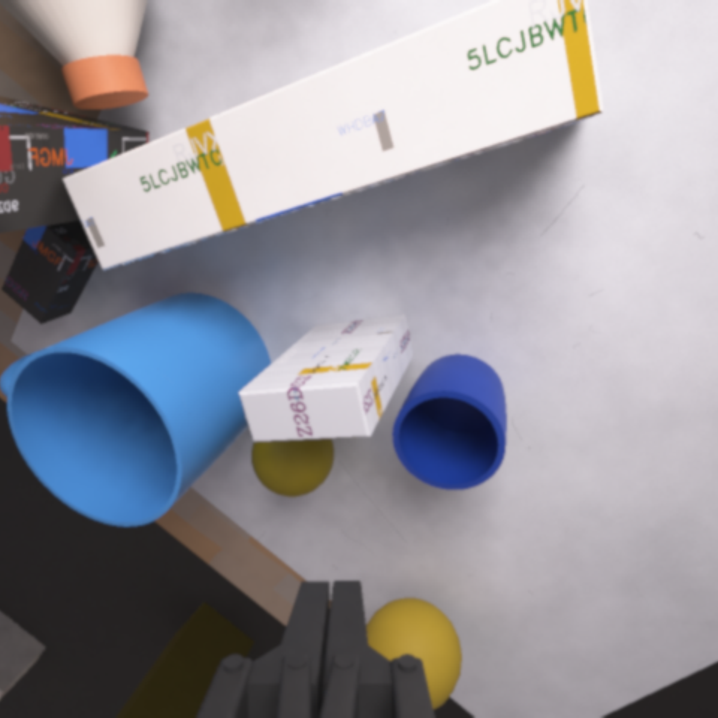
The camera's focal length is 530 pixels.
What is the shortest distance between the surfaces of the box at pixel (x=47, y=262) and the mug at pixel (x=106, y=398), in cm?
2.1
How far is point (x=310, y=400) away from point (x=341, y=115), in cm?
9.6
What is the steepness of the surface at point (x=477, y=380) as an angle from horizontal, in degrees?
88
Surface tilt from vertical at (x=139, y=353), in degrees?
0
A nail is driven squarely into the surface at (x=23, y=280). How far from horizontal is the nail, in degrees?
90
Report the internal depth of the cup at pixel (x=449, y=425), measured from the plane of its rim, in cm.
4.2
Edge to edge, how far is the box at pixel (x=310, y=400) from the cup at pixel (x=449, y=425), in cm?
0.7
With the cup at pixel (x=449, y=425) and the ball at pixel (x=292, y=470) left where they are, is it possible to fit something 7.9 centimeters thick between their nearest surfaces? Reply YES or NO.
NO.
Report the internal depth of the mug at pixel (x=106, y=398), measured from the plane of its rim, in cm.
8.0
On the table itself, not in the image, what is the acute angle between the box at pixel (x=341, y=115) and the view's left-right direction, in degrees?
17
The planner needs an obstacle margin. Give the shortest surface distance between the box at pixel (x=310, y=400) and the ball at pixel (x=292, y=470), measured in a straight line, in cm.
2.4
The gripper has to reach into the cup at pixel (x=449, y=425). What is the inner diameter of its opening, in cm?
4.1
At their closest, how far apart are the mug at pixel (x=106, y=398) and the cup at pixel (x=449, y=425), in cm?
7.6
